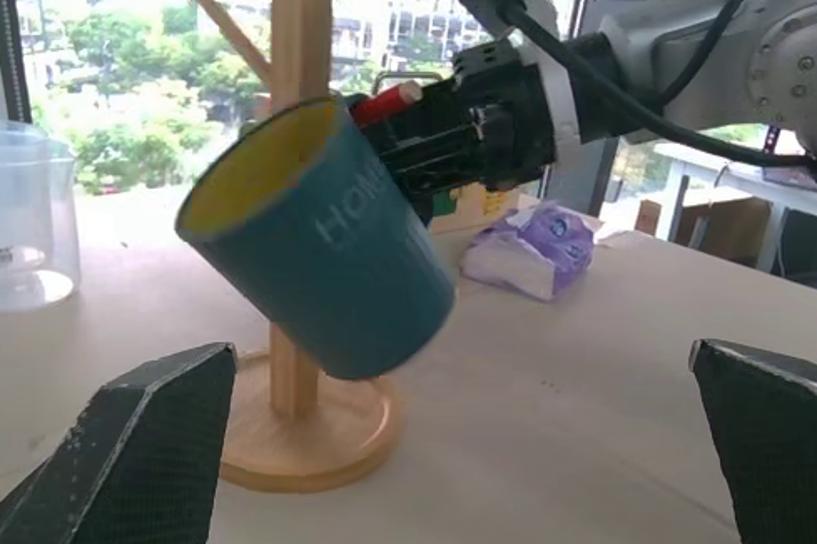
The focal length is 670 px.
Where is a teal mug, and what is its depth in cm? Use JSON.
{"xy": [296, 214], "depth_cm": 21.7}
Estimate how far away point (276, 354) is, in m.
0.371
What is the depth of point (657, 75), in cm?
28.6
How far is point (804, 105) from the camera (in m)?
0.270
